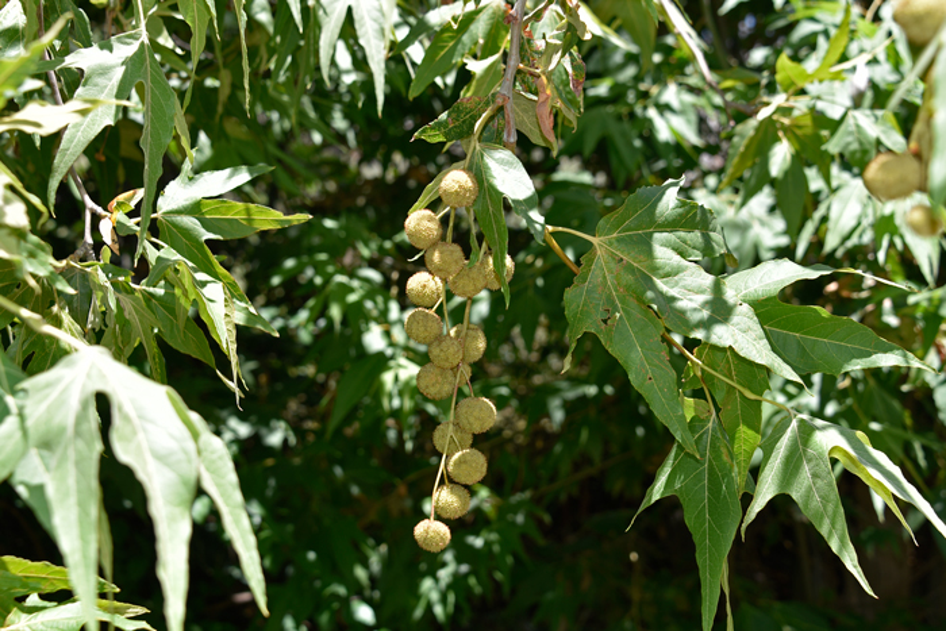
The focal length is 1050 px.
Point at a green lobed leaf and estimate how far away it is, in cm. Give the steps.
Pixel: (226, 499)
Opposite edges: (175, 393), (266, 615)
Size in the image = √((266 - 175)² + (615 - 393)²) = 240 px
Actual size ≈ 11.5 cm
Depth = focal length · actual size / size in the image = 1050 · 11.5 / 240 = 50.3 cm
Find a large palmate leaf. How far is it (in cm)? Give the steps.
Pixel: (116, 85)
Opposite edges: (125, 34), (138, 253)
Size in the image = √((138 - 125)² + (253 - 34)²) = 219 px
Actual size ≈ 13.7 cm
Depth = focal length · actual size / size in the image = 1050 · 13.7 / 219 = 65.7 cm
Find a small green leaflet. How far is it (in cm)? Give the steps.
Pixel: (492, 195)
Opposite edges: (495, 145), (508, 303)
Size in the image = √((508 - 495)² + (303 - 145)²) = 159 px
Actual size ≈ 9.6 cm
Depth = focal length · actual size / size in the image = 1050 · 9.6 / 159 = 63.4 cm
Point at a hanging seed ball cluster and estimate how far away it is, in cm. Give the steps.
Pixel: (450, 353)
Opposite edges: (447, 174), (447, 542)
Size in the image = 542 - 174 = 368 px
Actual size ≈ 23.3 cm
Depth = focal length · actual size / size in the image = 1050 · 23.3 / 368 = 66.5 cm
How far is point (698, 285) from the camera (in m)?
0.644
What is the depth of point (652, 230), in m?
0.674
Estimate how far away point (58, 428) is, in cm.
48.3
